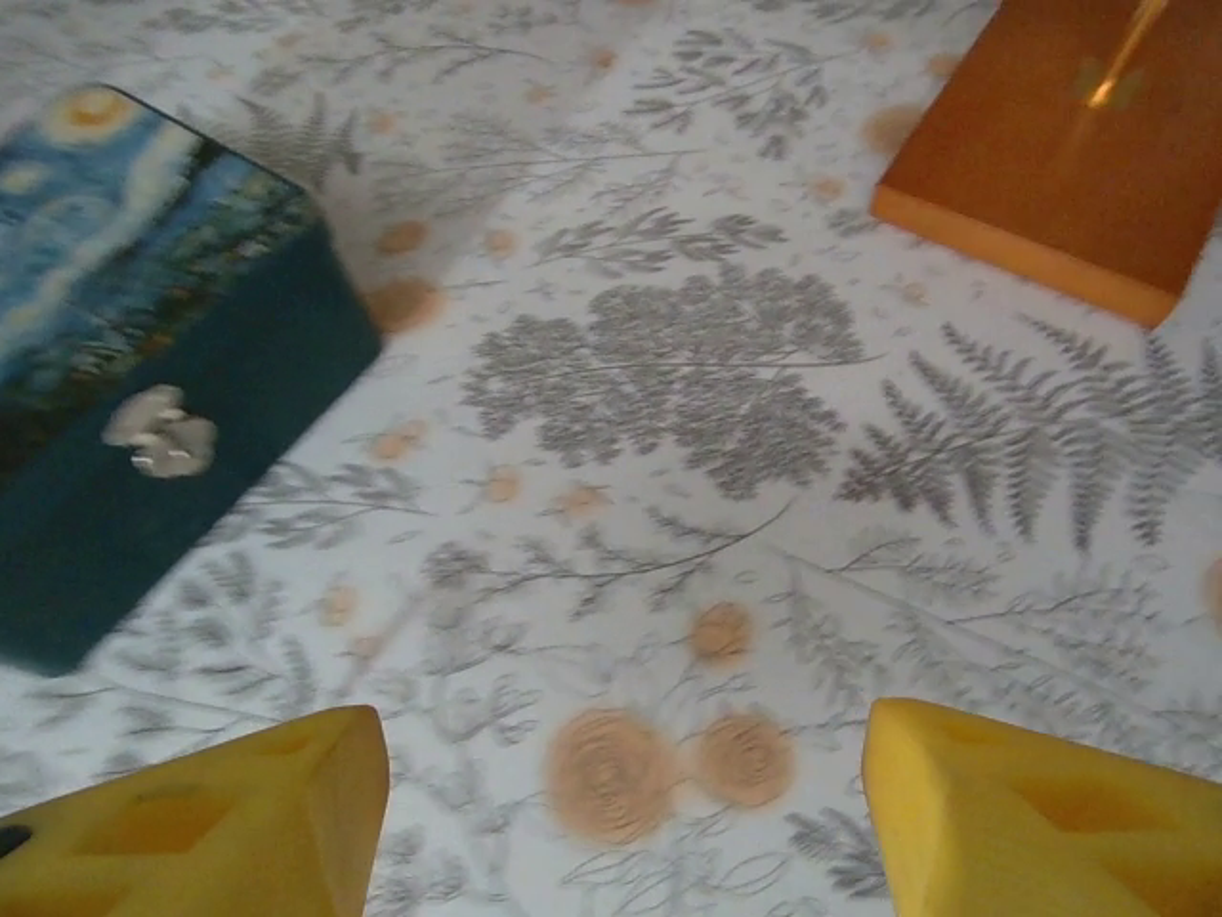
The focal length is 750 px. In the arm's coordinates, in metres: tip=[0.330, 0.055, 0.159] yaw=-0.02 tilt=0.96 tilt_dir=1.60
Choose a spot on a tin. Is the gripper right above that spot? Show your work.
Tin: at (134, 365)
Going straight down, the gripper lands at: (660, 823)
Error right in the image ≈ -0.144 m
Error up in the image ≈ 0.116 m
Image right, in the arm's axes = (cos(yaw), sin(yaw)) = (cos(-0.02), sin(-0.02)) = (1.000, -0.020)
Image up, in the arm's axes = (-sin(yaw), cos(yaw)) = (0.020, 1.000)
Move = error right · image right + error up · image up = -0.144 · (1.000, -0.020) + 0.116 · (0.020, 1.000) = (-0.142, 0.119) m
Target = tip + move = (0.330, 0.055) + (-0.142, 0.119) = (0.188, 0.174) m
Length of the move = √((-0.142)² + 0.119²) = 0.185 m
Lined up (within 0.02 m)? 0.185 ≥ 0.02, so no
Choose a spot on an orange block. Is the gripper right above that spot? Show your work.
Orange block: at (1070, 134)
Going straight down, the gripper lands at: (660, 823)
Error right in the image ≈ 0.186 m
Error up in the image ≈ 0.258 m
Image right, in the arm's axes = (cos(yaw), sin(yaw)) = (cos(-0.02), sin(-0.02)) = (1.000, -0.020)
Image up, in the arm's axes = (-sin(yaw), cos(yaw)) = (0.020, 1.000)
Move = error right · image right + error up · image up = 0.186 · (1.000, -0.020) + 0.258 · (0.020, 1.000) = (0.191, 0.254) m
Target = tip + move = (0.330, 0.055) + (0.191, 0.254) = (0.521, 0.309) m
Length of the move = √(0.191² + 0.254²) = 0.318 m
Lined up (within 0.02 m)? 0.318 ≥ 0.02, so no
